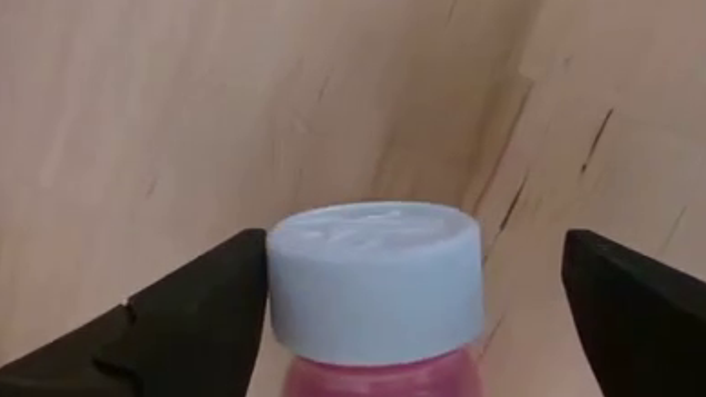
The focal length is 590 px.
Q1. What two moves in the plane at right angles to the fingers would put the TCP in line with the pink bottle at pixel (376, 347) in mm?
A1. 9 millimeters to the left / 2 millimeters down.

